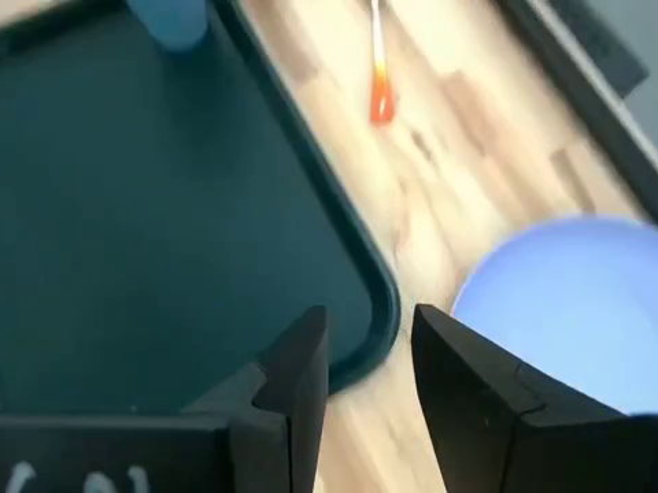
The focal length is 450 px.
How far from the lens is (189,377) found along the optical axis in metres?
0.36

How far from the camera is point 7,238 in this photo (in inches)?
15.45

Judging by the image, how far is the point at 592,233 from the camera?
36.6 centimetres

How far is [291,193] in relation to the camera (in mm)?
401

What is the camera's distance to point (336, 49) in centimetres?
44.3

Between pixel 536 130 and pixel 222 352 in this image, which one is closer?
pixel 222 352

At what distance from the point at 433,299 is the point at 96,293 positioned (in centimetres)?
28.8

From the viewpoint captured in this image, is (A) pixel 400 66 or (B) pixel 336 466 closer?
(B) pixel 336 466

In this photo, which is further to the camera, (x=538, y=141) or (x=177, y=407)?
(x=538, y=141)

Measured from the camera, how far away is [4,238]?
1.288 feet

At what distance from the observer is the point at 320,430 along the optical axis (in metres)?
0.09

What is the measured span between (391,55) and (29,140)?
0.36m

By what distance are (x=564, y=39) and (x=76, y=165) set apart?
48.1 centimetres

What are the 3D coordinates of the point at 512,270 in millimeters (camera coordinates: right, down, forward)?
(151, 20, 369)

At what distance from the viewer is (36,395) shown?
35.7 centimetres

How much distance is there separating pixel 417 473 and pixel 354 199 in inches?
9.06

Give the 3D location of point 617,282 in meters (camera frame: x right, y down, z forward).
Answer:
(0.240, 0.030, 0.369)

